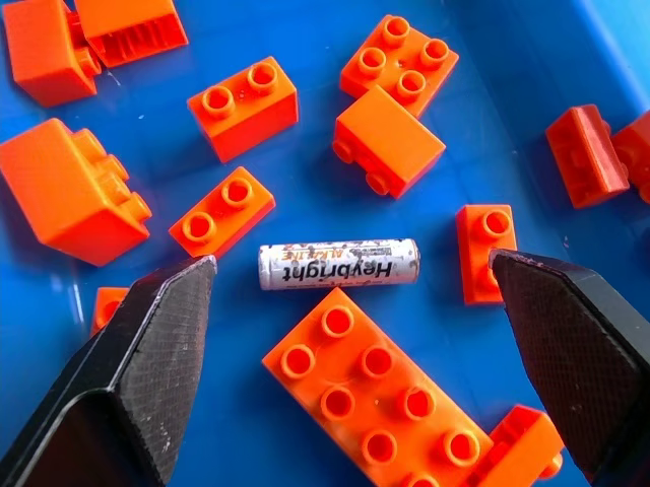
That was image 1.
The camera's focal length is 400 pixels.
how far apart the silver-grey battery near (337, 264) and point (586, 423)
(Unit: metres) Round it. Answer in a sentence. The Euclidean distance from the silver-grey battery near (337, 264) to point (586, 423) measures 0.07 meters.
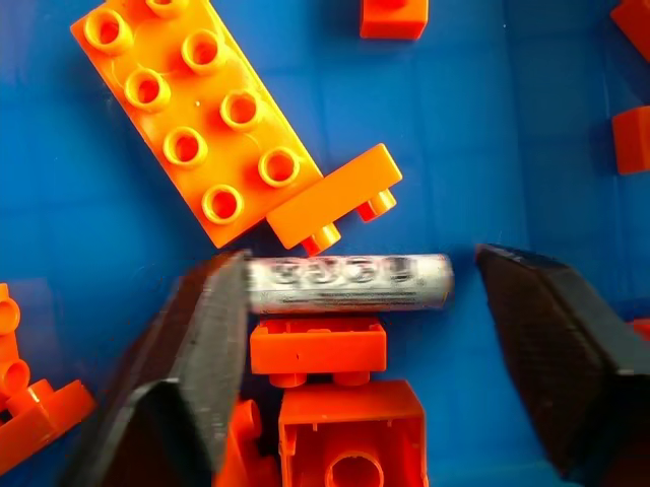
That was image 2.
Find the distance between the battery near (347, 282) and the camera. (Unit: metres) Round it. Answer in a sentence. In camera coordinates, the battery near (347, 282) has a depth of 0.10 meters.
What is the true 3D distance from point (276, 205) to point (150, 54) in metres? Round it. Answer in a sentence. Measured in 3D, the distance from point (276, 205) to point (150, 54) is 0.05 meters.
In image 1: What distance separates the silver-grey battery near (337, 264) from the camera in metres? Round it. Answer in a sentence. The depth of the silver-grey battery near (337, 264) is 0.12 meters.
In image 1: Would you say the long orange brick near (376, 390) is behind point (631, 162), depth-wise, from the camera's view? nope
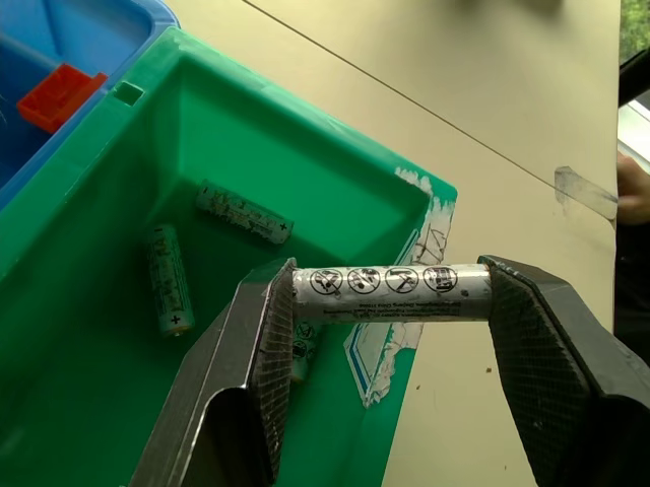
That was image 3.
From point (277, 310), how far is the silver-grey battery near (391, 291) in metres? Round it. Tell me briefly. Straight-line distance, point (277, 310) to the silver-grey battery near (391, 291): 0.03 meters.
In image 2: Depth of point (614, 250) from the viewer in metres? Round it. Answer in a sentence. The distance between the lens and point (614, 250) is 0.11 meters.
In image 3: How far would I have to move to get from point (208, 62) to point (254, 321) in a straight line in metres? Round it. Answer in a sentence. Point (254, 321) lies at a distance from point (208, 62) of about 0.11 meters.
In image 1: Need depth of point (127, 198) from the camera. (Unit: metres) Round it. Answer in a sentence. The z-distance from the camera to point (127, 198) is 0.12 meters.
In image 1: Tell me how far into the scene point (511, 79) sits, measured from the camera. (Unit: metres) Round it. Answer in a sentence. From the lens, point (511, 79) is about 0.15 meters away.
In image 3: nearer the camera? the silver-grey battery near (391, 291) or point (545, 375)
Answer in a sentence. Weighing the silver-grey battery near (391, 291) against point (545, 375) for camera distance, the nearer is point (545, 375).
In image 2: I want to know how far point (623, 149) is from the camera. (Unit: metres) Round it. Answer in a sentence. From where the picture was taken, point (623, 149) is about 0.10 meters away.
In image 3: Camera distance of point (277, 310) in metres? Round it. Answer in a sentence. Point (277, 310) sits 0.08 meters from the camera.
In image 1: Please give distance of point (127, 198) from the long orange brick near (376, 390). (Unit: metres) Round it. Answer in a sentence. Point (127, 198) and the long orange brick near (376, 390) sit about 0.09 meters from each other.
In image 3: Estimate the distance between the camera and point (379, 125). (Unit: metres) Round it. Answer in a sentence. The estimated depth of point (379, 125) from the camera is 0.26 meters.
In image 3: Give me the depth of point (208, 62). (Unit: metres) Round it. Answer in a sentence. The camera's distance to point (208, 62) comes out to 0.14 meters.
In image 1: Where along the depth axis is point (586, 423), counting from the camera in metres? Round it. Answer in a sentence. The z-distance from the camera to point (586, 423) is 0.07 meters.
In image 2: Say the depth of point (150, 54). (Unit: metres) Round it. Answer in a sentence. The depth of point (150, 54) is 0.09 meters.
